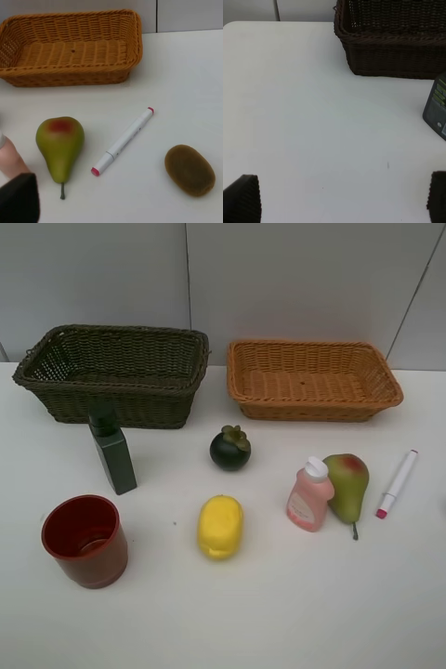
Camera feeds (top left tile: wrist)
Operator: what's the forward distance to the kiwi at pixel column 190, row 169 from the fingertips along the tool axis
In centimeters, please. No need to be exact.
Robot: That'd be 22 centimeters.
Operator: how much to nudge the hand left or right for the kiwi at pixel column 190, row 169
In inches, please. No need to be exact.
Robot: That's 3 inches to the right.
